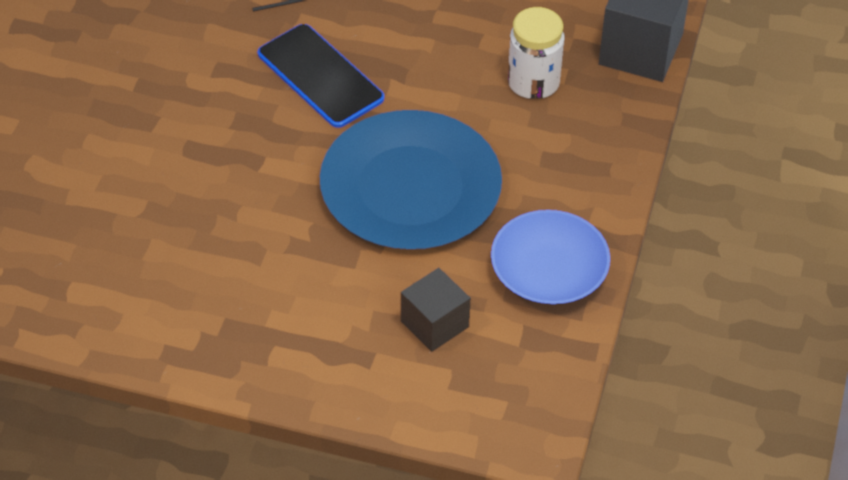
What is the distance between the camera and the plate at 410,179?
A) 0.66 m
B) 2.31 m
C) 1.24 m
D) 0.36 m

B)

Quick one: depth of the bowl at 550,256?
A) 4.48 m
B) 8.94 m
C) 17.86 m
D) 2.24 m

D)

I want to know how far the box at 642,36 is from the camera.
A) 2.36 m
B) 1.60 m
C) 3.48 m
D) 1.09 m

A)

Can you tell how far the surface at 401,191 is from the camera?
A) 2.29 m
B) 1.46 m

A)

